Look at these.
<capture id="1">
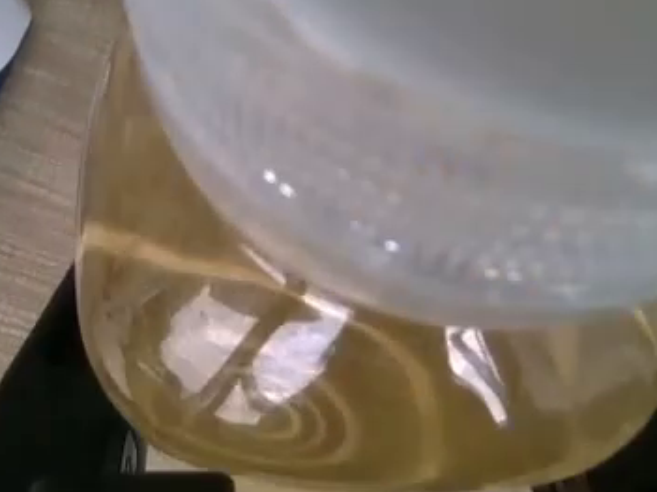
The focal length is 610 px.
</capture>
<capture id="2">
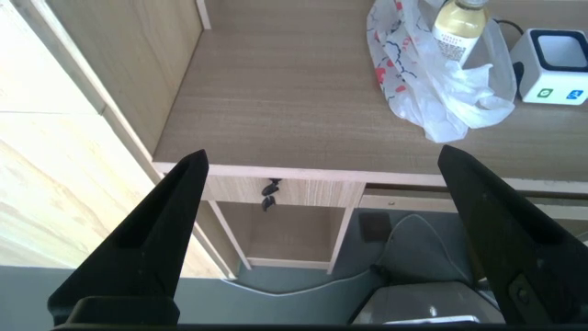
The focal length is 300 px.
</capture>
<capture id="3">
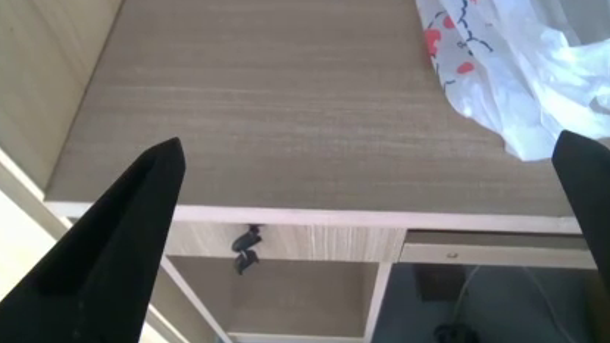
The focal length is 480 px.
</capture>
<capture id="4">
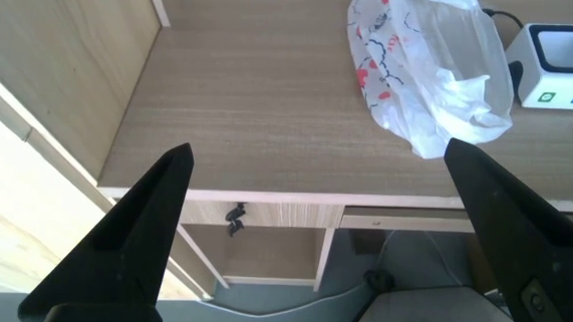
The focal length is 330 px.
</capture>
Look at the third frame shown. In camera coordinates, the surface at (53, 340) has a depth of 76mm.
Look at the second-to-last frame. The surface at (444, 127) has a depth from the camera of 437mm.
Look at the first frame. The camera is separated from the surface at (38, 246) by 184mm.
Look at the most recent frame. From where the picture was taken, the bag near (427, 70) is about 343mm away.
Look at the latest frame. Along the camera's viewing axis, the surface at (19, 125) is 293mm out.
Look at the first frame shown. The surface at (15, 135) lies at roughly 188mm from the camera.
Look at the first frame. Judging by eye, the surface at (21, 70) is 191mm from the camera.
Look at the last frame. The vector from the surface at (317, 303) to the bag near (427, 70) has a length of 810mm.
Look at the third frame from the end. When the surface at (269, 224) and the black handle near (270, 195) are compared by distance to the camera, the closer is the black handle near (270, 195).
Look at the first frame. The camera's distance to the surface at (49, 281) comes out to 183mm.
